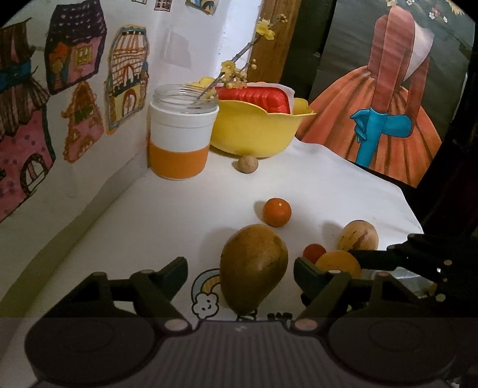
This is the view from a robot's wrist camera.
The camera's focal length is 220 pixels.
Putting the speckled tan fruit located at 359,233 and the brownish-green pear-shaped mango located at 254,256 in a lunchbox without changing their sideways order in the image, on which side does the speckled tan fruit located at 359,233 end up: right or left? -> Right
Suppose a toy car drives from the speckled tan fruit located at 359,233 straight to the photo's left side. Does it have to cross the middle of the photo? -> Yes
